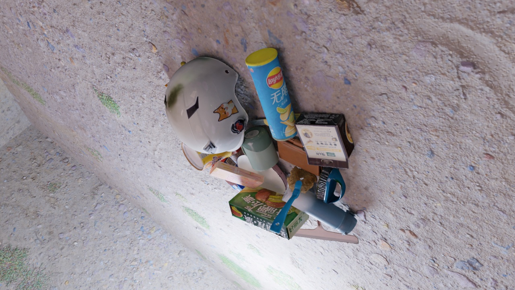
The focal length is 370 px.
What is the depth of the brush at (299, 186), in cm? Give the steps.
Edges: (306, 170), (270, 230)
Real size parallel to the image plane ~ 18.4 cm
Apparent size = sqrt((306 - 270)**2 + (230 - 170)**2) = 70 px
Distance = focal length * real size / apparent size = 370 * 18.4 / 70 = 97.3 cm
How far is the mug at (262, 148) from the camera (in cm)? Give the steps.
Edges: (249, 128), (269, 169)
Real size parallel to the image plane ~ 12.9 cm
Apparent size = sqrt((269 - 249)**2 + (169 - 128)**2) = 46 px
Distance = focal length * real size / apparent size = 370 * 12.9 / 46 = 103.8 cm
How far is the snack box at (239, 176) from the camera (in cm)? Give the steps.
Edges: (211, 167), (262, 183)
Real size parallel to the image plane ~ 16.9 cm
Apparent size = sqrt((262 - 211)**2 + (183 - 167)**2) = 53 px
Distance = focal length * real size / apparent size = 370 * 16.9 / 53 = 118.0 cm
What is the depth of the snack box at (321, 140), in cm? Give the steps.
Edges: (300, 140), (352, 140)
Real size parallel to the image plane ~ 12.3 cm
Apparent size = 352 - 300 = 52 px
Distance = focal length * real size / apparent size = 370 * 12.3 / 52 = 87.5 cm
